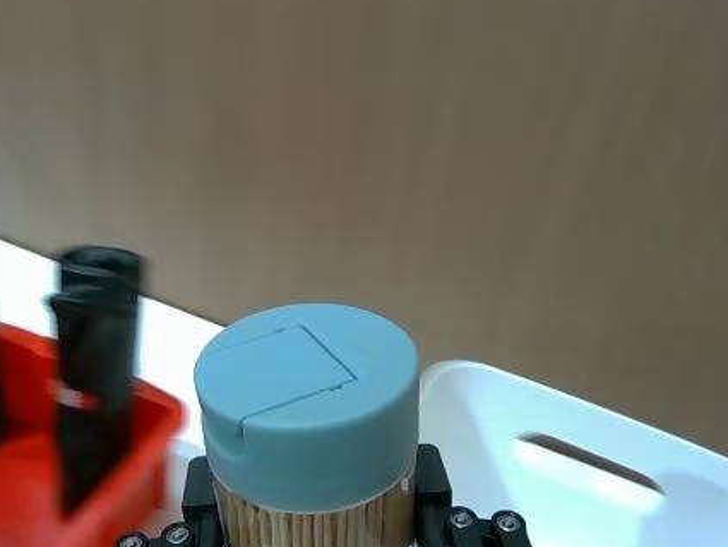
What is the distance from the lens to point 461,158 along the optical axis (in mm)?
431

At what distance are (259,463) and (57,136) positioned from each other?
0.50 meters

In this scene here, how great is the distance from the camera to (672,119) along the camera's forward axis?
380mm

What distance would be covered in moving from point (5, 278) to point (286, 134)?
306 mm

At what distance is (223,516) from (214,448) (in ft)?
0.06

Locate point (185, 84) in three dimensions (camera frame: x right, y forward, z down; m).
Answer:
(-0.129, 0.475, -0.136)

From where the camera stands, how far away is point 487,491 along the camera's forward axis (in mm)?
424

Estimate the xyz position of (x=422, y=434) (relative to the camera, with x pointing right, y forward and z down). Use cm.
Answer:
(3.3, 39.2, 9.2)

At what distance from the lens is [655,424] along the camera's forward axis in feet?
1.54

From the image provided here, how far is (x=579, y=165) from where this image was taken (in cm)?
40.8

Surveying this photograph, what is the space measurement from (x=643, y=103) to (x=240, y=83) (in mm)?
253

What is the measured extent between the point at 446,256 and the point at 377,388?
0.34 meters

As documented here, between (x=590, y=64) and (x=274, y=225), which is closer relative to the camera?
(x=590, y=64)

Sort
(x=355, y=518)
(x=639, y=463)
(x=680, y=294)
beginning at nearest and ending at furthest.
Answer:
(x=355, y=518), (x=639, y=463), (x=680, y=294)

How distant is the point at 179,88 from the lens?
0.48 m

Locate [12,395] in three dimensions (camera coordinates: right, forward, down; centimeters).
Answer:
(-23.1, 42.4, 8.0)

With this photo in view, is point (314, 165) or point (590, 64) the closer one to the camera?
point (590, 64)

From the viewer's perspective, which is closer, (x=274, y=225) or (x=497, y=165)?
(x=497, y=165)

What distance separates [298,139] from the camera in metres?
0.46

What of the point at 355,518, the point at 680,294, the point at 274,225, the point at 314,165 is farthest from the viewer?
the point at 274,225

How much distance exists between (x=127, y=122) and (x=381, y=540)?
0.45 metres

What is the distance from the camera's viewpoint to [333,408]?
0.12 metres

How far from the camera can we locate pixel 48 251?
0.61 m
